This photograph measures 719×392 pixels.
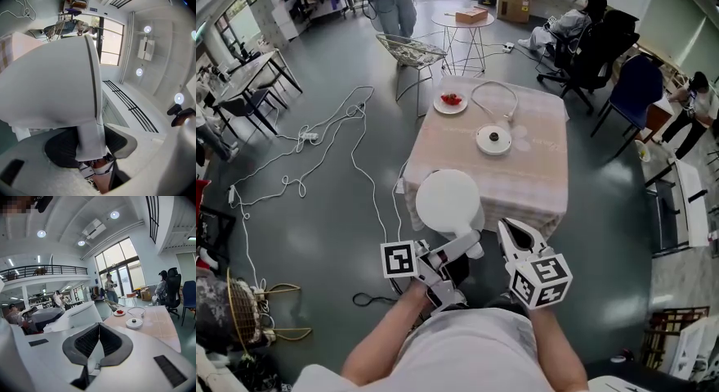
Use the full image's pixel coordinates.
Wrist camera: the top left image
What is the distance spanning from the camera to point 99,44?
311.4 cm

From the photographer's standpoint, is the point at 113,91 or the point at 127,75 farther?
the point at 127,75

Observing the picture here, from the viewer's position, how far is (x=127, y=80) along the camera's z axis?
516.4cm

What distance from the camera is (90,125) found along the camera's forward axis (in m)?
0.07

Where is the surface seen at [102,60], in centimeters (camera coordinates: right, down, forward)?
(41.9, -289.5, 398.4)

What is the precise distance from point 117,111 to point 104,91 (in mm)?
1480

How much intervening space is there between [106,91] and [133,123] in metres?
2.23

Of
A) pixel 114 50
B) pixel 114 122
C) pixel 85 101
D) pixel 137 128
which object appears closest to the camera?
pixel 85 101

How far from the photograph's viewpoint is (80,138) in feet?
0.23

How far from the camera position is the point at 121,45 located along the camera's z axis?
3.48 meters

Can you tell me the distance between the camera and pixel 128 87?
454.7 cm

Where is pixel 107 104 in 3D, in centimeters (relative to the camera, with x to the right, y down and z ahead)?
(58.0, 38.2, 370.8)

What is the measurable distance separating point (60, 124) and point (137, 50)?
19.785 ft

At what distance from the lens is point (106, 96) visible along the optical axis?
3267 millimetres

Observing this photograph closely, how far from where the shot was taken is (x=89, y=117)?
6.8 centimetres

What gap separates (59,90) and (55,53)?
0.129 ft

